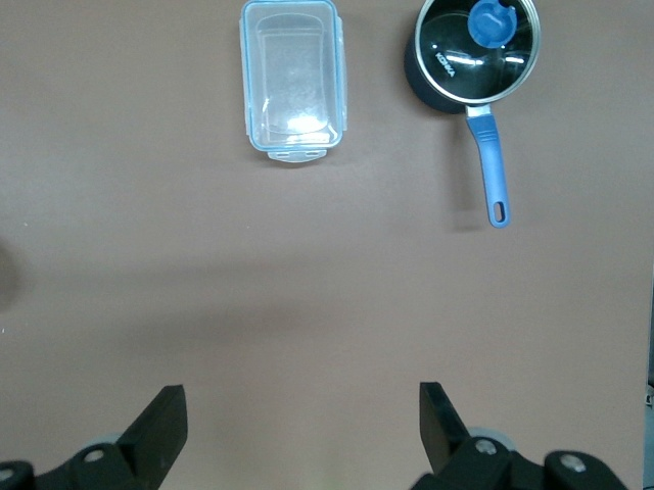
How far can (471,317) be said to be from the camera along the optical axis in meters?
0.649

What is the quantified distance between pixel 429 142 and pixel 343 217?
17.9 cm

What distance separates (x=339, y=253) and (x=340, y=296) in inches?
2.74

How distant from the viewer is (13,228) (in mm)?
614

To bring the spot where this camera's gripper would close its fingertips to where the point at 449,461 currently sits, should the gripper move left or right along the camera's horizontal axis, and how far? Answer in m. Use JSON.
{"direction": "right", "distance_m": 0.042}

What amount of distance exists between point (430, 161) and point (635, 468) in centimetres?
64.6

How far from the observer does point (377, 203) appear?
62.5 centimetres

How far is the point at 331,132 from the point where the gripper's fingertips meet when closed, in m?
0.450

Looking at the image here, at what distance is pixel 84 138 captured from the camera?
597 millimetres

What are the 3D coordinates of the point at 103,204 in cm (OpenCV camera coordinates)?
(-35.2, -6.5, 61.1)

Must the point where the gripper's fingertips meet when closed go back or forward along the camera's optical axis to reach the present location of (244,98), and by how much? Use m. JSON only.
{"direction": "forward", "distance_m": 0.382}

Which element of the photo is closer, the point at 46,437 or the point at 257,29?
the point at 257,29

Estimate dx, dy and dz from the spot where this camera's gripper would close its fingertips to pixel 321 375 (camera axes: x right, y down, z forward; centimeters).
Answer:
(-0.3, 15.2, 48.6)

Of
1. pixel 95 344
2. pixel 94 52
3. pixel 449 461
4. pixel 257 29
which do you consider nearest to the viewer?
pixel 449 461

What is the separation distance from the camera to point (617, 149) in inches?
24.66

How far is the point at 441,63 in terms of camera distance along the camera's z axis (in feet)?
1.766

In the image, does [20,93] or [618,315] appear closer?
[20,93]

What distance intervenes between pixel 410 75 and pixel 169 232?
0.438 meters

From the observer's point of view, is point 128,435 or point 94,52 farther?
point 94,52

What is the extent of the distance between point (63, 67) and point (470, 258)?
0.690m

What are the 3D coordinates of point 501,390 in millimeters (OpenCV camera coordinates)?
(290, 243, 664)

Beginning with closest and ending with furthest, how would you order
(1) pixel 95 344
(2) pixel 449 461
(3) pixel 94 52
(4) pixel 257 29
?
(2) pixel 449 461 < (4) pixel 257 29 < (3) pixel 94 52 < (1) pixel 95 344

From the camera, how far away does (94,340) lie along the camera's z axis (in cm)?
63.2

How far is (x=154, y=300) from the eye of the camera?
0.628 m

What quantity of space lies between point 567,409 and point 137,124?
0.846 m

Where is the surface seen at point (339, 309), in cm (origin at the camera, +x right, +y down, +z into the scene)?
(1.6, 10.2, 64.0)

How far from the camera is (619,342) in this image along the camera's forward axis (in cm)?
66.2
